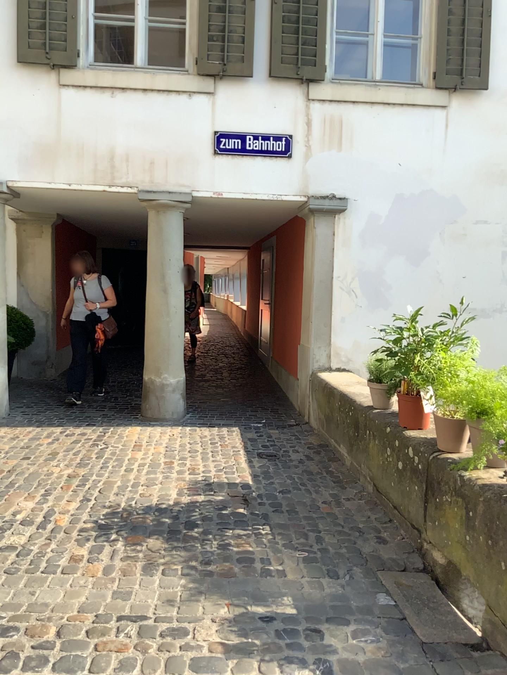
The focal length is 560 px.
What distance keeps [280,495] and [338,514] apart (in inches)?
17.6

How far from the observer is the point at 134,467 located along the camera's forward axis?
13.9ft

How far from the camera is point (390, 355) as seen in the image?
347cm

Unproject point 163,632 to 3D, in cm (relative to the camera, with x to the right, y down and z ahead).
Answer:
(-37, 120, 227)

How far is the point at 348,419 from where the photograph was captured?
4.34 metres

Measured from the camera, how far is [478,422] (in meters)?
2.75

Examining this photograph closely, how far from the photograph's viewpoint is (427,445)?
3004mm

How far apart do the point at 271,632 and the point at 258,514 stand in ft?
3.85

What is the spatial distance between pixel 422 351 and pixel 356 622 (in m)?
1.59

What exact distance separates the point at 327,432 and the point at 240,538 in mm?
1998

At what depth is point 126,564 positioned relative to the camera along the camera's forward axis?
9.16 ft

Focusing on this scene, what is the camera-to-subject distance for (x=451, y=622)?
2.50m

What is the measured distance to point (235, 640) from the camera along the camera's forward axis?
2252 millimetres

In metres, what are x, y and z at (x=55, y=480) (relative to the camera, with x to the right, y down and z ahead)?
(-1.37, 0.99, 3.87)

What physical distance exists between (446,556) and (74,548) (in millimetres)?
1895

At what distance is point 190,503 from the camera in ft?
11.8

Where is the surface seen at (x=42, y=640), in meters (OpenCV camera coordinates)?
(-0.82, 1.18, 2.17)
